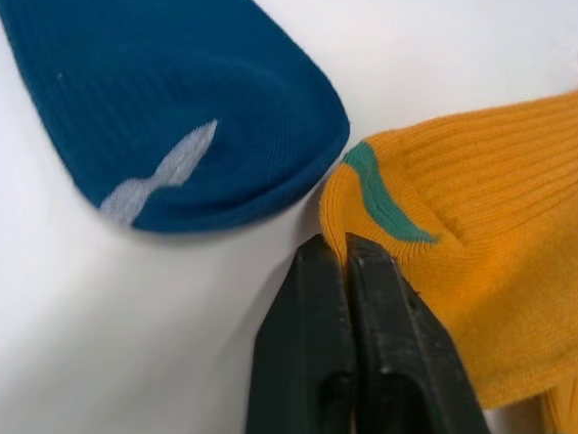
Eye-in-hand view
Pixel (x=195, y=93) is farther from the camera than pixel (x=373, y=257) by 3.3 centimetres.
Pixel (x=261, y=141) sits 10.7 centimetres from the camera.
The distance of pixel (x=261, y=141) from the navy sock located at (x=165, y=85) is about 3.2 centimetres.
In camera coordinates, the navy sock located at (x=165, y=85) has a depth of 11.1 centimetres.
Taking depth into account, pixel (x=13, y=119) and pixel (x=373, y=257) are 9.9 centimetres apart.
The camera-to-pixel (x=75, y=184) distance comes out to 9.7 centimetres.
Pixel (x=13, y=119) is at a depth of 10.6 centimetres.
